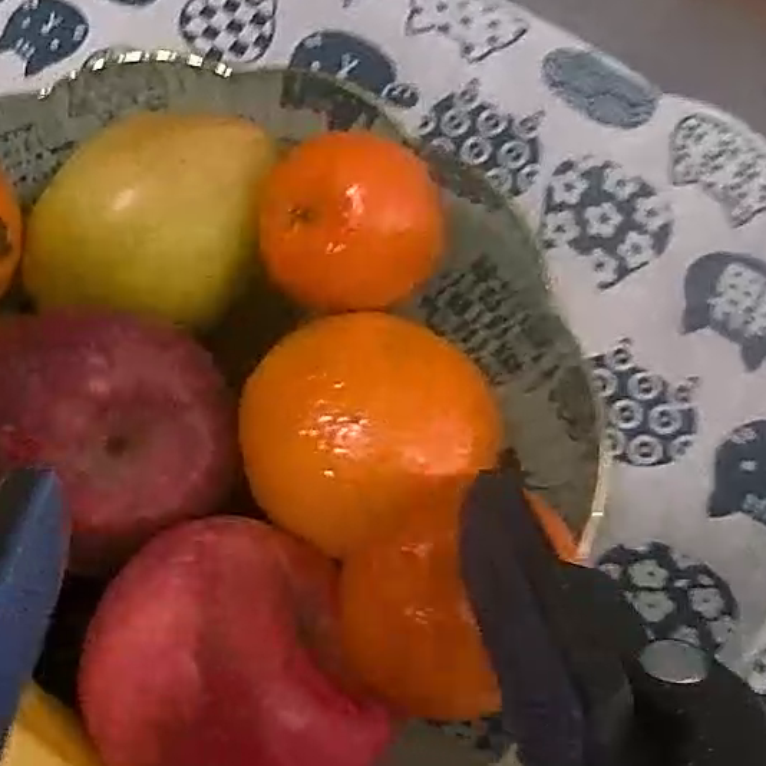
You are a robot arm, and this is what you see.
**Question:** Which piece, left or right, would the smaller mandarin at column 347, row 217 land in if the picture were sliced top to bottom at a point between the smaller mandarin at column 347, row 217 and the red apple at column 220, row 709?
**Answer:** Right.

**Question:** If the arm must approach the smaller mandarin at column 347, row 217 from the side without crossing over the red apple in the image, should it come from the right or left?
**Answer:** Right.

